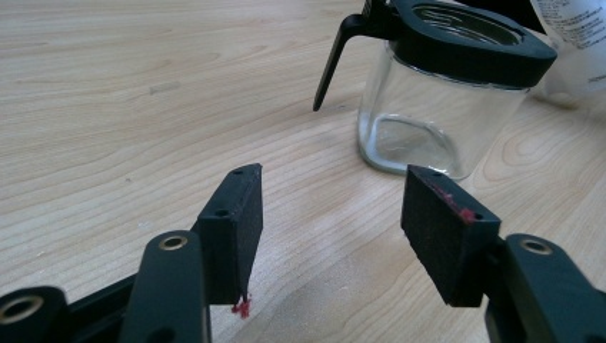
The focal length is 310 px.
1. At what distance from the camera does the surface at (438,245) appear?
8.0 cm or so.
2. At what distance from the camera does the surface at (100,227) appear?
13.5 cm or so.
3. At what distance from the camera does the surface at (476,253) appear?
6.9 cm or so.
